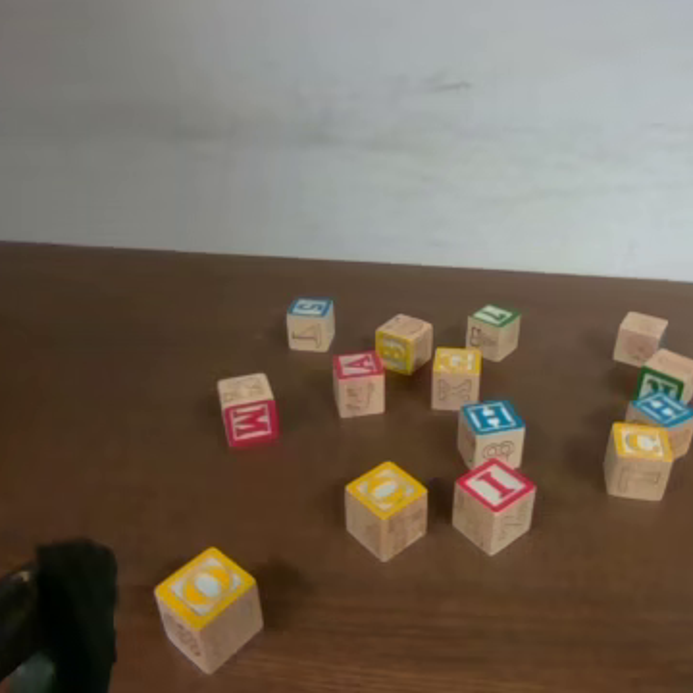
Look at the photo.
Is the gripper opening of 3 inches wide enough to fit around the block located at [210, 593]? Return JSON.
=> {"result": true}
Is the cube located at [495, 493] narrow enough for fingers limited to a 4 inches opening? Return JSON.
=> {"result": true}
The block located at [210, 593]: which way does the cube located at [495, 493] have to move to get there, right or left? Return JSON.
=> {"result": "left"}
